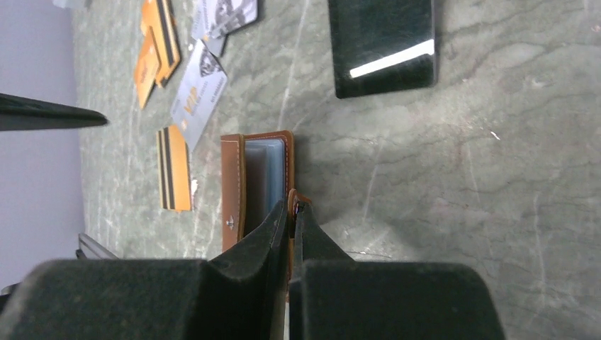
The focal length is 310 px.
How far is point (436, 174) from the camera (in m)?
0.131
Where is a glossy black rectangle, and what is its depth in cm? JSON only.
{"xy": [380, 28], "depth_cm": 14.1}
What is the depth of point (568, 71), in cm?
10.0
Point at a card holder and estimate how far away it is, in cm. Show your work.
Pixel: (253, 183)
Edges: (222, 191), (289, 190)
Apparent span = sqrt((289 - 222)**2 + (191 - 190)**2) = 67 px
True span ~ 3.8 cm
Distance = focal length * true span / apparent span = 310 * 3.8 / 67 = 17.6 cm
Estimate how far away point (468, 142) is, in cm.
12.2
